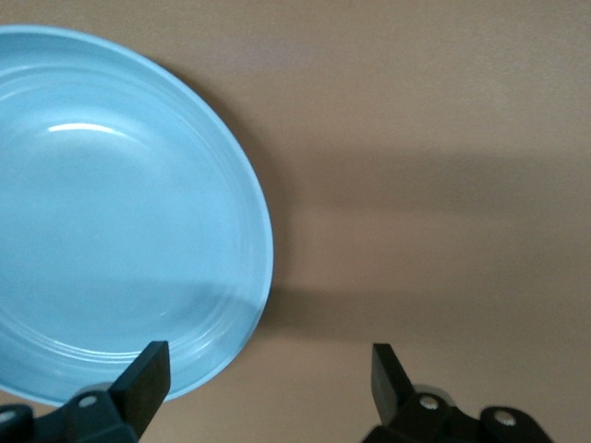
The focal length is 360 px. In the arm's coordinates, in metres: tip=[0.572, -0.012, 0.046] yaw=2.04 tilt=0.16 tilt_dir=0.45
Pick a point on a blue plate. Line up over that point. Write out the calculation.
Blue plate: pixel (136, 242)
Going straight down, the gripper lands at: (278, 302)
Gap right in the picture ≈ -0.076 m
Gap up in the picture ≈ 0.040 m
Picture right, in the arm's axes = (cos(yaw), sin(yaw)) = (cos(2.04), sin(2.04)) = (-0.452, 0.892)
Picture up, in the arm's axes = (-sin(yaw), cos(yaw)) = (-0.892, -0.452)
Move = gap right · picture right + gap up · picture up = -0.076 · (-0.452, 0.892) + 0.040 · (-0.892, -0.452) = (-0.001, -0.086) m
Goal = tip + move = (0.572, -0.012) + (-0.001, -0.086) = (0.571, -0.098) m
Length of the move = √((-0.001)² + (-0.086)²) = 0.086 m
Lined up before the move (within 0.02 m)? 0.086 ≥ 0.02, so no
